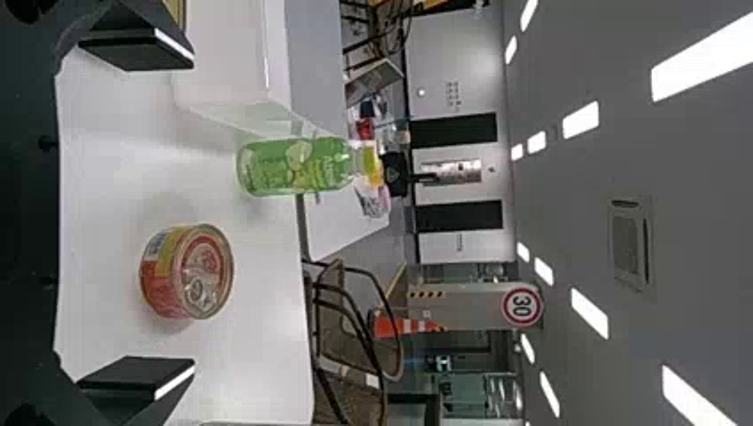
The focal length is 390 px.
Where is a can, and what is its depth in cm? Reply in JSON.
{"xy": [187, 272], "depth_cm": 29.2}
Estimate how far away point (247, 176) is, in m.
0.425
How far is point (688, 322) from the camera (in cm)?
257.0
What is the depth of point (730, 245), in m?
2.200
